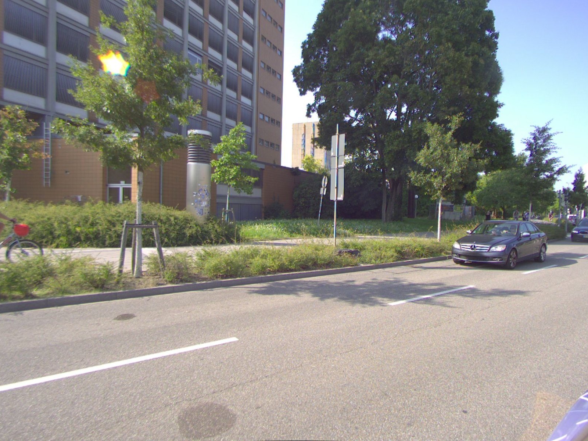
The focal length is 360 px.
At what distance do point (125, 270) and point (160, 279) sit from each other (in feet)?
5.52

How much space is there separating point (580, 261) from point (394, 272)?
7.39 metres

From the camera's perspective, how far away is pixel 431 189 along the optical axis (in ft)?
48.3

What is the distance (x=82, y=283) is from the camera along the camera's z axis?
22.2ft

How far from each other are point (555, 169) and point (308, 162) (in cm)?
4623

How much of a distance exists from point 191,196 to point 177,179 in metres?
8.61

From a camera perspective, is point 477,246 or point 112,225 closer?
point 477,246

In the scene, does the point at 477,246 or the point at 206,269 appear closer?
the point at 206,269

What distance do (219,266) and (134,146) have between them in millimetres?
3019

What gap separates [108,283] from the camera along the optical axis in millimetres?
6991

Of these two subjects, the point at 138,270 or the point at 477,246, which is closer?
the point at 138,270

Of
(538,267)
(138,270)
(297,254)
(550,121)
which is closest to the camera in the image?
(138,270)

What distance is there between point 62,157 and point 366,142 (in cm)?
1923

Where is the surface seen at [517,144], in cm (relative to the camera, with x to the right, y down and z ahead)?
(1579, -519, 2554)

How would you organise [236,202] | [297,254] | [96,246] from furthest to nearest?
[236,202] > [96,246] > [297,254]

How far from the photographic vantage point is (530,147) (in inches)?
881

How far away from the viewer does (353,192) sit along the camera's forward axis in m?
38.8

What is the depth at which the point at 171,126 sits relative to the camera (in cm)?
771

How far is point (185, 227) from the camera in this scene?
1355 centimetres

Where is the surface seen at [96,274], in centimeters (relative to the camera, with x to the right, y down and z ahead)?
(-353, 93, 659)

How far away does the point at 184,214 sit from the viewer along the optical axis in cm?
1404

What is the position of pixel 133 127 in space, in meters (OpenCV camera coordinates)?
(-3.17, -1.77, 7.26)

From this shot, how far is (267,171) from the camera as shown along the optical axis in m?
30.6
